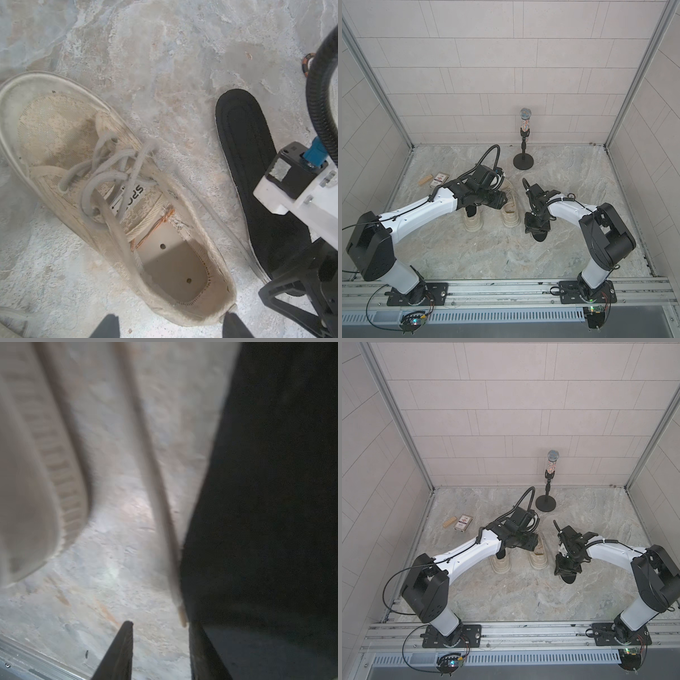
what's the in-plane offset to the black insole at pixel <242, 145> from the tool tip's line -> 81 millimetres to the right and 16 millimetres up.
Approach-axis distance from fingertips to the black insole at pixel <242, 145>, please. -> 194 millimetres along the approach axis.
